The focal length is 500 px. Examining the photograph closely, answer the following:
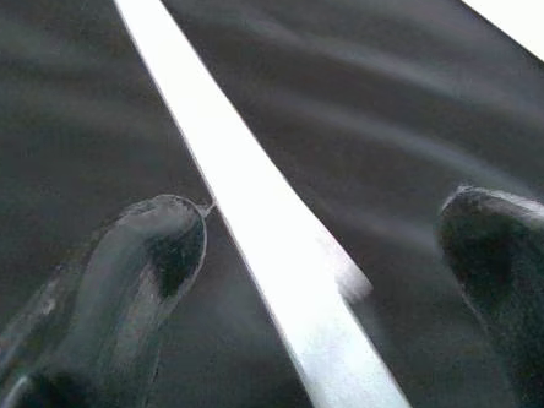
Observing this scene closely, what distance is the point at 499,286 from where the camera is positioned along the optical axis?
0.262 ft

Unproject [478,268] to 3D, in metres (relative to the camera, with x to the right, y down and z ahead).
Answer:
(0.036, 0.011, 0.087)

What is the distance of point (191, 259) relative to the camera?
0.306ft

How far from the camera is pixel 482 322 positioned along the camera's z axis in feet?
0.28

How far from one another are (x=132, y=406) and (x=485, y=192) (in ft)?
0.23

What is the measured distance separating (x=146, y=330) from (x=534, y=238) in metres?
0.06

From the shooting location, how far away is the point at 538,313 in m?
0.07

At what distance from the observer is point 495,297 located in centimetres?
8.1

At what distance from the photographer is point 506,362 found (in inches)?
3.07

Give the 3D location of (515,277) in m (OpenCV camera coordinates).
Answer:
(0.037, 0.011, 0.075)

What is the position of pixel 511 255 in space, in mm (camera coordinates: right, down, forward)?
(37, 8, 76)

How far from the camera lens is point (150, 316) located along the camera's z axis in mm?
74

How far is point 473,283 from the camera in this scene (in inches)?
3.51

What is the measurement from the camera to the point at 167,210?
0.287 feet
